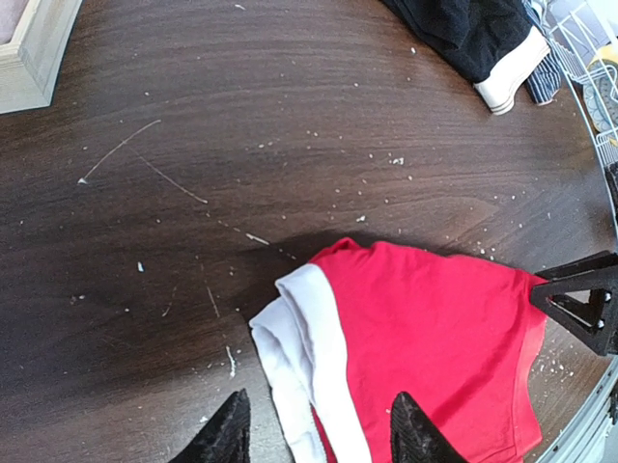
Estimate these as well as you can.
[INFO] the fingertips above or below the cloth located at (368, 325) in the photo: below
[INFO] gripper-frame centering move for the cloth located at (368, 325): 1.0 inches right, then 1.0 inches down
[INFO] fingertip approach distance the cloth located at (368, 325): 2.9 inches
